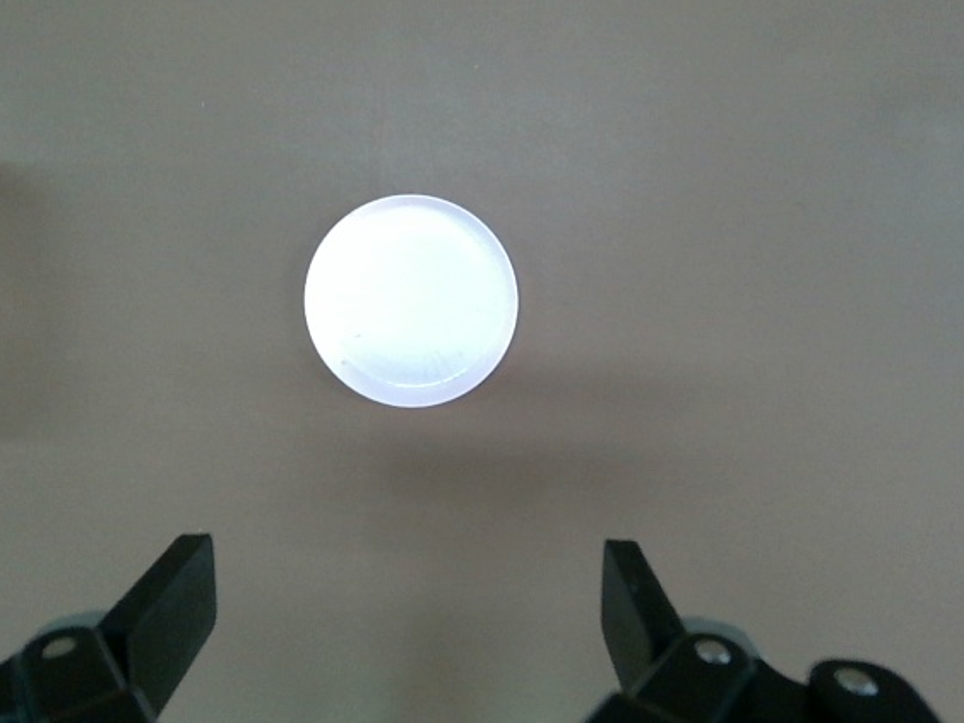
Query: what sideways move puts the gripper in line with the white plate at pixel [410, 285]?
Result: 2.7 cm left.
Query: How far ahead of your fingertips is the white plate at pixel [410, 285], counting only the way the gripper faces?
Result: About 42.8 cm.
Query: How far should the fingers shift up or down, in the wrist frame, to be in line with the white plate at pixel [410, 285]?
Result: 3.6 cm up.
